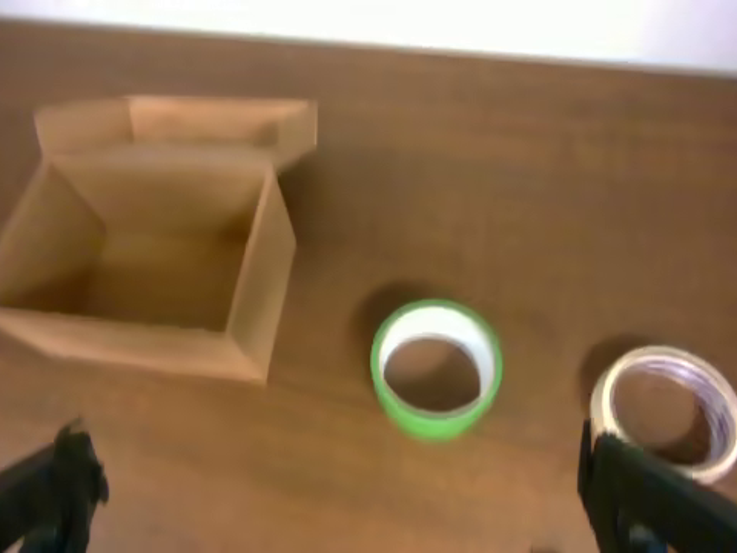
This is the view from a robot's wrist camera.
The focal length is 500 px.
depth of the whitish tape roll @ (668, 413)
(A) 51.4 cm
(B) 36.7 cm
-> B
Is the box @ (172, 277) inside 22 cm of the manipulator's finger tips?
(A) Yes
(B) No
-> B
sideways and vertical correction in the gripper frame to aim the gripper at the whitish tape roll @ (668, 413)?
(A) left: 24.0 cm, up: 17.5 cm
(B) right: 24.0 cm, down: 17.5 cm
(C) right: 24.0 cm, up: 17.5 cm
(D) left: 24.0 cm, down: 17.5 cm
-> B
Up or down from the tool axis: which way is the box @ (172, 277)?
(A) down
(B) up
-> A
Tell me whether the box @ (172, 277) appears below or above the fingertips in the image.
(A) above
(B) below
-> A
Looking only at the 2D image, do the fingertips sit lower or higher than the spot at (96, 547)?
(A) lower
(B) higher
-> B
